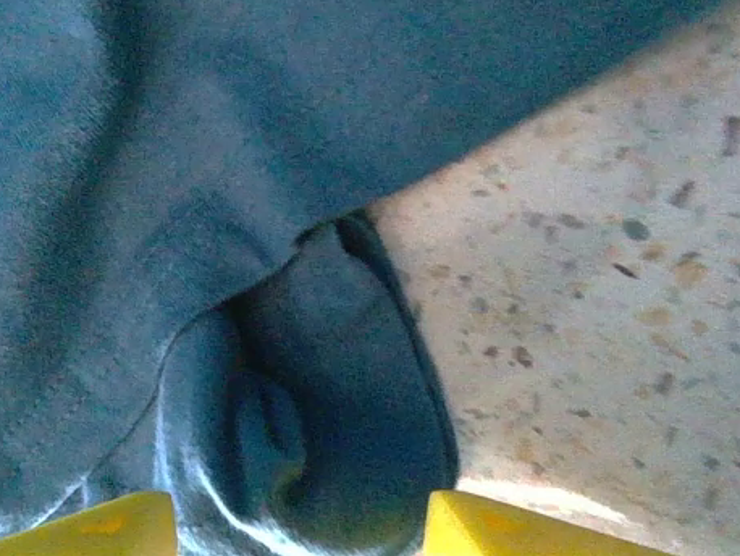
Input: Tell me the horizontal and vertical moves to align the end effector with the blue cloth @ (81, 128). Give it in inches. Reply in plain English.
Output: That's 1.6 in left and 1.9 in up.
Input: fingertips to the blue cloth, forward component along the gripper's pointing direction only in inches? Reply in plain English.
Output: The blue cloth: 1.9 in.
